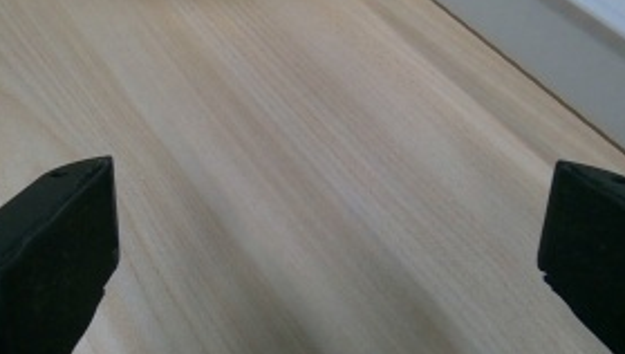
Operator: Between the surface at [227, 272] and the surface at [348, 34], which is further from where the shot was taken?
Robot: the surface at [348, 34]
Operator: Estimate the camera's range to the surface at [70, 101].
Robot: 15.6 cm
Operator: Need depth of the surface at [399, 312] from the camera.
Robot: 13.2 cm
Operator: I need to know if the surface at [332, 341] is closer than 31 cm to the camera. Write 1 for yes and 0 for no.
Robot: 1
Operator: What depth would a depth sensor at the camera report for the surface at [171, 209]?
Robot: 14.2 cm
